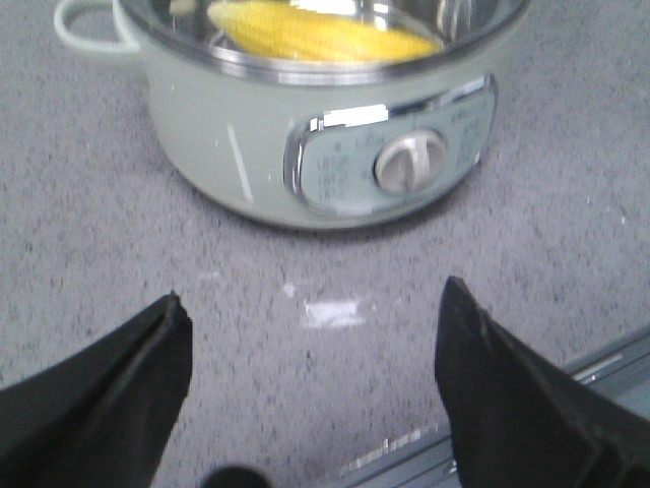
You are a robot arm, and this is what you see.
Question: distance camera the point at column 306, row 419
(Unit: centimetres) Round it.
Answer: Somewhere near 26 cm.

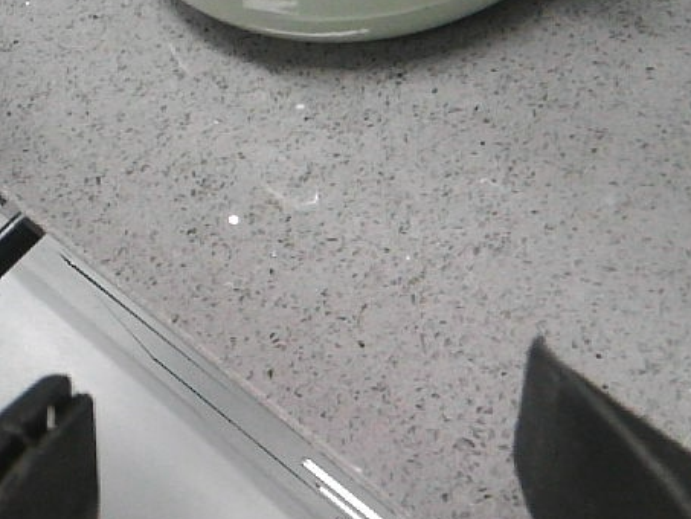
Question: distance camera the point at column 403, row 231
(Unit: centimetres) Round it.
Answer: Somewhere near 30 cm.

